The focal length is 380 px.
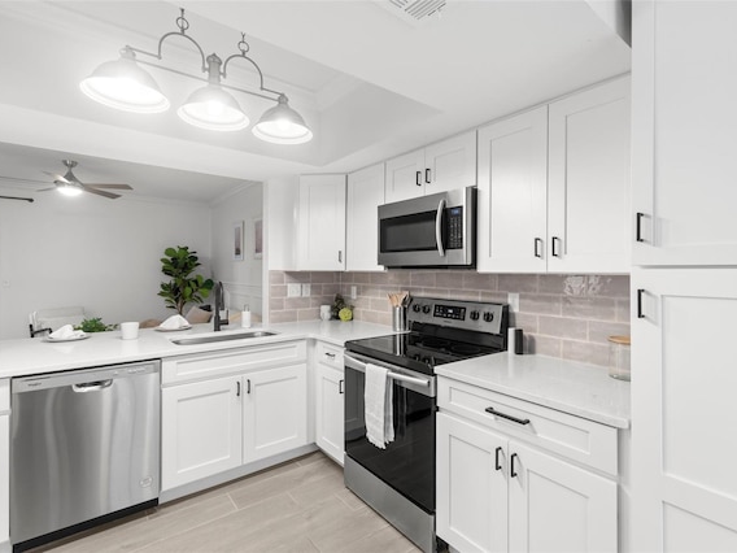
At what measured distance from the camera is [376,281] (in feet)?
10.6

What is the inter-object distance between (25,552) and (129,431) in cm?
65

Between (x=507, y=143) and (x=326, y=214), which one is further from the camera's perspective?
(x=326, y=214)

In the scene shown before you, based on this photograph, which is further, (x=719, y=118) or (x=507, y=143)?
(x=507, y=143)

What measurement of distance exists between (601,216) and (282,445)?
2358mm

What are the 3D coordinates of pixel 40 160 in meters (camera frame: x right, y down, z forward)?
(-3.62, -1.28, 4.31)

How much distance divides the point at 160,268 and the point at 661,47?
682cm

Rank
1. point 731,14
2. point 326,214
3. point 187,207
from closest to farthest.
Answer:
point 731,14
point 326,214
point 187,207

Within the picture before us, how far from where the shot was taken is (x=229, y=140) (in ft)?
7.63

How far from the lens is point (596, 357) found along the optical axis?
71.5 inches

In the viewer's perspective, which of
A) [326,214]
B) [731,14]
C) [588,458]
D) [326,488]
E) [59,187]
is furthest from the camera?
[59,187]

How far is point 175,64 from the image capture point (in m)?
2.09

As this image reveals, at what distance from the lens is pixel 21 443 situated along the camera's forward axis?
1.83 metres

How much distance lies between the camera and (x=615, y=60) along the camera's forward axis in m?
1.39

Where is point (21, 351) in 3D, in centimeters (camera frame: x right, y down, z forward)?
(-191, 41, 214)

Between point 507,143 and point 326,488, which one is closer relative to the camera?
point 507,143

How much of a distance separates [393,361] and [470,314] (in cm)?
63

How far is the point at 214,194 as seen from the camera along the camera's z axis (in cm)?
602

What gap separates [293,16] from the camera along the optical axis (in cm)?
118

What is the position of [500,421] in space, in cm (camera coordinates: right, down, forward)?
(53, 58, 152)

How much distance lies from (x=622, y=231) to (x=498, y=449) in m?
0.98

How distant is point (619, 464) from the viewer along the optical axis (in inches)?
47.6

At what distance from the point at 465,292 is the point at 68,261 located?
19.0 ft
